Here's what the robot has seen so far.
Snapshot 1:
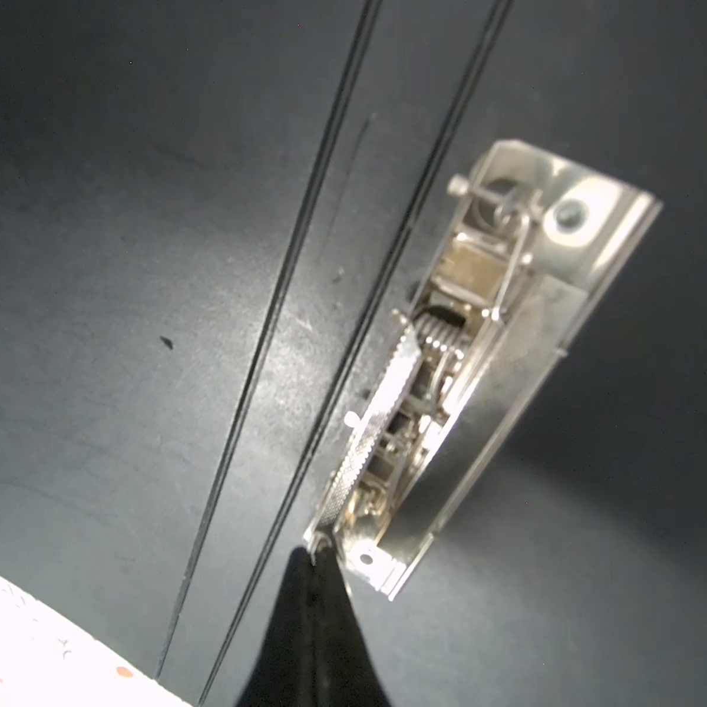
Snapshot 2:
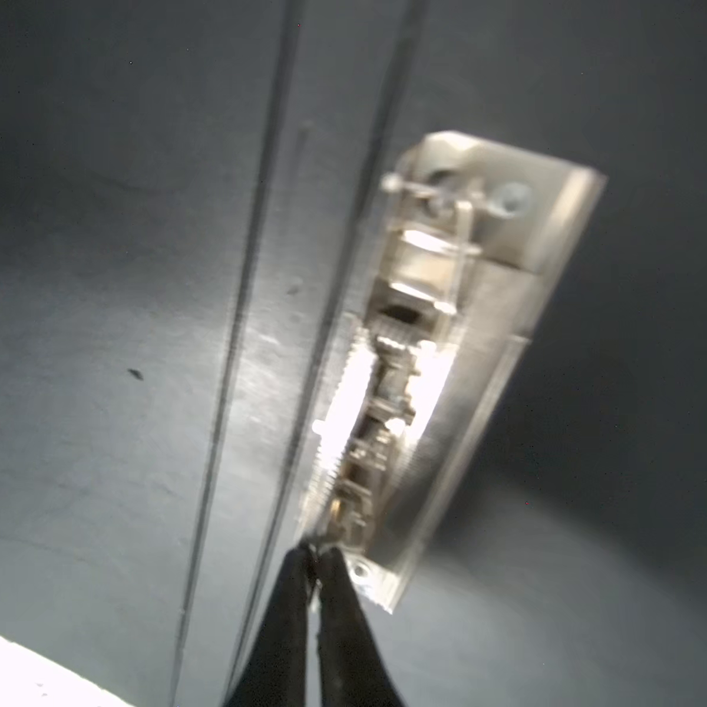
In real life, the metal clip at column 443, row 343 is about 3 in long.
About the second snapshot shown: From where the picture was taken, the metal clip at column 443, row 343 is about 3 in away.
